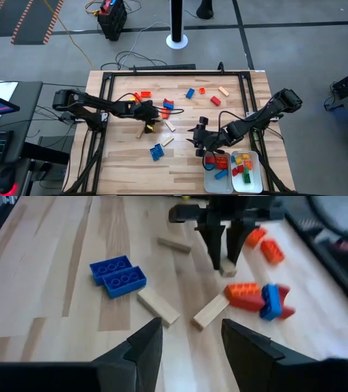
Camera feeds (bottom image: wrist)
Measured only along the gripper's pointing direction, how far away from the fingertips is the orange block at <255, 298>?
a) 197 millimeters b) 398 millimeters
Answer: a
